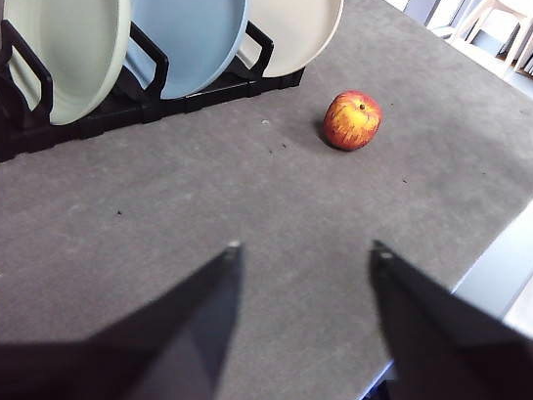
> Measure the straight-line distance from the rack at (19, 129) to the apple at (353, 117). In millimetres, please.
~356 mm
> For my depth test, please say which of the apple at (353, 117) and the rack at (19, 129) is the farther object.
The apple, I'd say.
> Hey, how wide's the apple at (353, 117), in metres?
Looks like 0.068 m.
